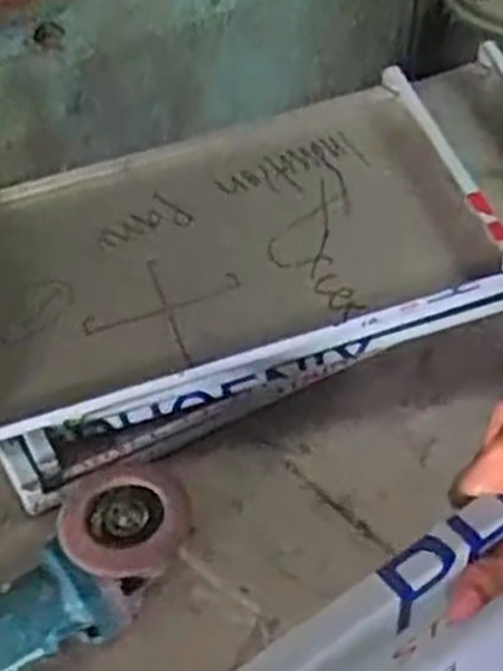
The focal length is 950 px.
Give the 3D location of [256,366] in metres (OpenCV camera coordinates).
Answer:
(0.005, 0.027, 0.819)

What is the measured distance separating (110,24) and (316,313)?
73.2 centimetres

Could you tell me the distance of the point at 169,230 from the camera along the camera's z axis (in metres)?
0.916

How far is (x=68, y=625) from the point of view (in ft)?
2.207

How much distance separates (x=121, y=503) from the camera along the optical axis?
2.254ft

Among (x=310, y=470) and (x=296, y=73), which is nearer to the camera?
(x=310, y=470)

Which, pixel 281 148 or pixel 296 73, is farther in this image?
pixel 296 73

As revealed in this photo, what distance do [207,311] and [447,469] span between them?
0.250 m

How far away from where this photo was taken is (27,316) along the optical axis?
0.863m

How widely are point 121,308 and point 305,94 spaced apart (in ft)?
2.782

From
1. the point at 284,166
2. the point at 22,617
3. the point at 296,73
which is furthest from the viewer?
the point at 296,73

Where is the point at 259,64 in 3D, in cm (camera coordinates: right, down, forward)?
(1.3, -41.8, 150.6)

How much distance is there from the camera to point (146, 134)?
1.491m

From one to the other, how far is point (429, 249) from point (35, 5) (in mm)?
746

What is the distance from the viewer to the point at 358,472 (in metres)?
0.796

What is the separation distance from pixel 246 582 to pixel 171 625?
67 mm

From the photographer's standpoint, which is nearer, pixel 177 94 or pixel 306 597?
pixel 306 597

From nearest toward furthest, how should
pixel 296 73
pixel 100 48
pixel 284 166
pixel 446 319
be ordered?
pixel 446 319 → pixel 284 166 → pixel 100 48 → pixel 296 73

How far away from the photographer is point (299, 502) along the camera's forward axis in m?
0.783

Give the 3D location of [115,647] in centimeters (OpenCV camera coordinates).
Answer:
(-10.2, 23.3, 70.6)

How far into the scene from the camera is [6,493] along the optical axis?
80.5 centimetres

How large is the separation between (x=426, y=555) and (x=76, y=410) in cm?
44.7

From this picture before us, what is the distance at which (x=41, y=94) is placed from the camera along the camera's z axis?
1377mm
